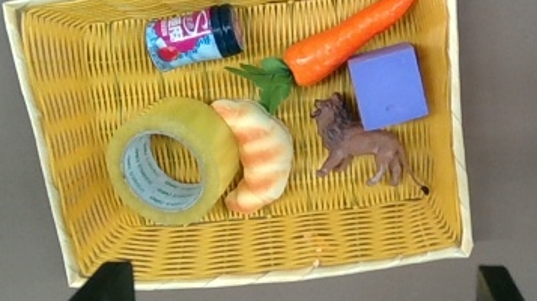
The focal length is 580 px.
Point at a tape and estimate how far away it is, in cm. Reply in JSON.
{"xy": [146, 188], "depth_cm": 55.5}
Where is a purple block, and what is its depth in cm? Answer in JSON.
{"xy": [387, 83], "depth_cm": 51.2}
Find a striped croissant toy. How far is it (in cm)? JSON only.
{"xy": [263, 139], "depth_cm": 54.5}
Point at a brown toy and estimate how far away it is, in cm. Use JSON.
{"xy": [343, 136], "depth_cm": 55.1}
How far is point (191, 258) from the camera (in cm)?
56.5
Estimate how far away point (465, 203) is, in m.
0.517
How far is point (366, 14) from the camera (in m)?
0.531
